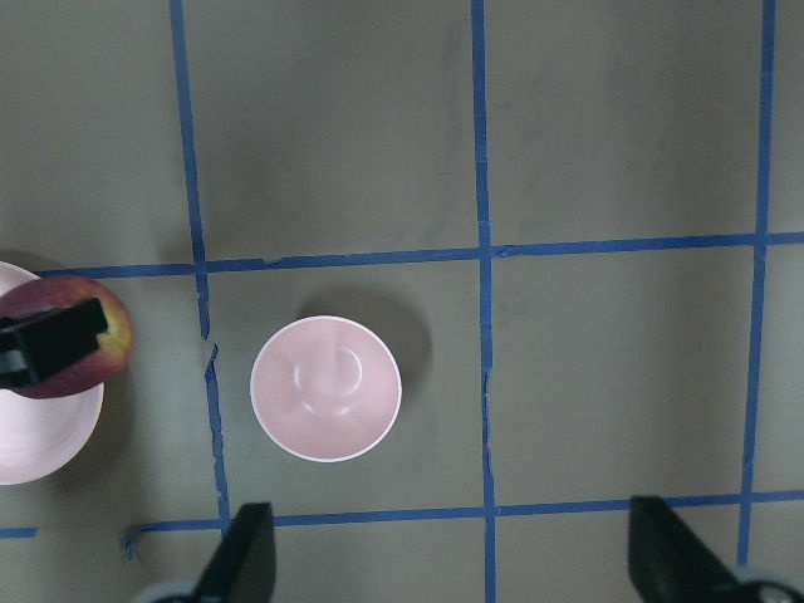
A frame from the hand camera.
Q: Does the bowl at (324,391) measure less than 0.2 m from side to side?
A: Yes.
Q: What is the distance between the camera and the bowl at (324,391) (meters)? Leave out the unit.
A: 0.512
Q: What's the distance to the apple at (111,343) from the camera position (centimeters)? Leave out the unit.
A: 43.3
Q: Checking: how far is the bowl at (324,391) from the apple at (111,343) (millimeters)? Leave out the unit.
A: 174
